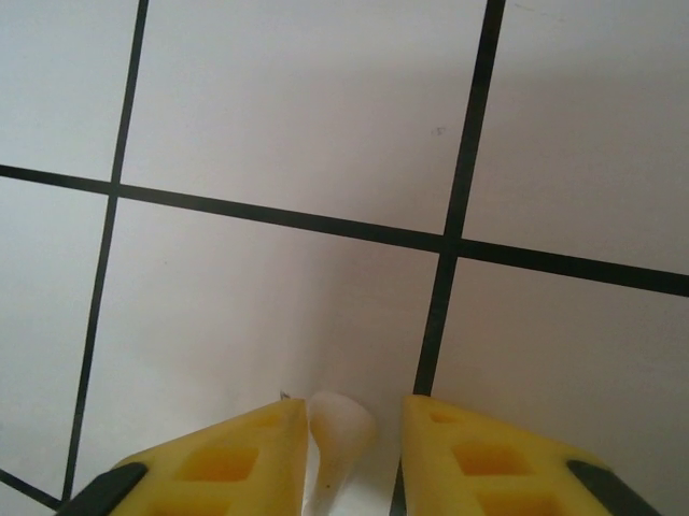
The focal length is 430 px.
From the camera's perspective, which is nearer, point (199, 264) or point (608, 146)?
point (608, 146)

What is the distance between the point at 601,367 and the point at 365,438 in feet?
0.17

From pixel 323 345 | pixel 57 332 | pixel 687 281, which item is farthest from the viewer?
pixel 57 332

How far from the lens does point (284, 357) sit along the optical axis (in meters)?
0.11

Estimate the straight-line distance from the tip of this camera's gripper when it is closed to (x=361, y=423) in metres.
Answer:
0.006

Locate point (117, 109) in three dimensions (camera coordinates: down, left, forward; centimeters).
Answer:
(-4.6, 6.8, 12.7)

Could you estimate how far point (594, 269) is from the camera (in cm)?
8.3

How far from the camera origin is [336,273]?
0.10m

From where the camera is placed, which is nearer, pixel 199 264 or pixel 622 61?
pixel 622 61

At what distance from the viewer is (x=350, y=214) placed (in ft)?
0.33

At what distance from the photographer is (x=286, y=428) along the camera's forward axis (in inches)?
2.91

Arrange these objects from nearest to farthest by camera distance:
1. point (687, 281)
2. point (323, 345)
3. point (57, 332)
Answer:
point (687, 281), point (323, 345), point (57, 332)

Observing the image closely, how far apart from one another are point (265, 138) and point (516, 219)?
0.06m

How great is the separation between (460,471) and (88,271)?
121 mm

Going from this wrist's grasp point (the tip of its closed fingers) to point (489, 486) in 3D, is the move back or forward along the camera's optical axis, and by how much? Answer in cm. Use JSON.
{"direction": "back", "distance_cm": 3.6}

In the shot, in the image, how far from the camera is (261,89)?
0.11 meters

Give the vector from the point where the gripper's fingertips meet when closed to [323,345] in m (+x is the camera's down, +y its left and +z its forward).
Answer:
(-0.014, 0.007, 0.009)

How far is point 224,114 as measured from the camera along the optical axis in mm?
114

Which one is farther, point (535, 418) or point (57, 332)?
point (57, 332)

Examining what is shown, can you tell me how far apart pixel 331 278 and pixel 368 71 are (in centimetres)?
5.0

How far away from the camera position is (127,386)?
0.12m

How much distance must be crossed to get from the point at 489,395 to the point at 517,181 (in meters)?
0.04

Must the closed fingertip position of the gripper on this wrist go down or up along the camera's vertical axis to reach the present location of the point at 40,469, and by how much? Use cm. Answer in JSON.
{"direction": "down", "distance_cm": 3.2}

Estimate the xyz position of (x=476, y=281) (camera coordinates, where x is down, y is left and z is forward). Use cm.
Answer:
(0.4, -2.8, 9.1)

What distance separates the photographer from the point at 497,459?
0.07 meters

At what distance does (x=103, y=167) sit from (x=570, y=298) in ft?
0.43

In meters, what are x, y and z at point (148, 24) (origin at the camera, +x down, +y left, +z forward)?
(-0.070, 0.058, 0.124)
